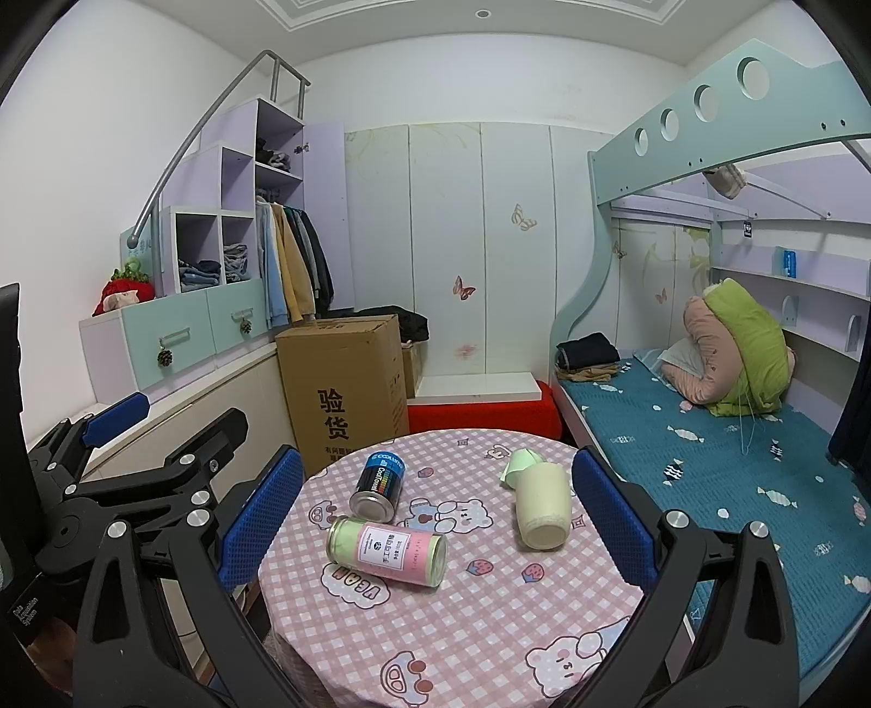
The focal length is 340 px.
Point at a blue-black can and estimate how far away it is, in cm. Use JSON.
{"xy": [379, 484], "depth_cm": 44.4}
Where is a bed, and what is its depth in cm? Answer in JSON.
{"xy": [708, 452], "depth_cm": 86.5}
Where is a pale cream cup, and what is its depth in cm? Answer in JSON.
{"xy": [542, 506], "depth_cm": 37.2}
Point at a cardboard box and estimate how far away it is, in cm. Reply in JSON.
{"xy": [343, 392], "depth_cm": 125.6}
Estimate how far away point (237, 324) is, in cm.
114.5
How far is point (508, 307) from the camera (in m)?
1.84
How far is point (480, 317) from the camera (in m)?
1.87
